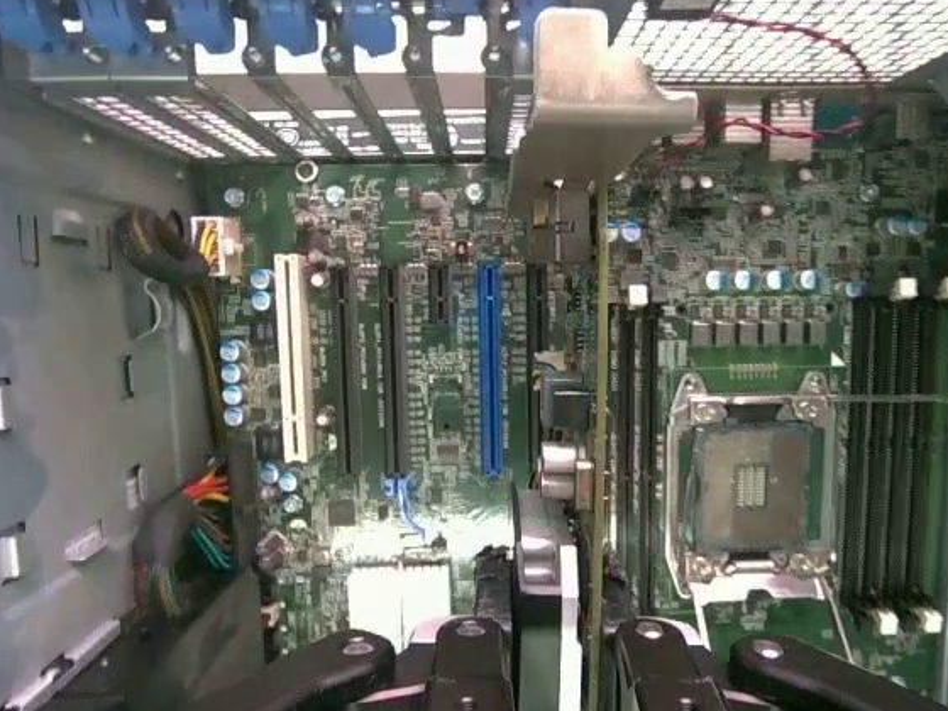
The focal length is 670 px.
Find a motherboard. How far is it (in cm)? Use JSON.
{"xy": [398, 325], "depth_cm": 27.5}
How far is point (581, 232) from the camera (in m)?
0.130
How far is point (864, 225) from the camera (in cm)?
28.8
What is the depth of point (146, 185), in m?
0.239
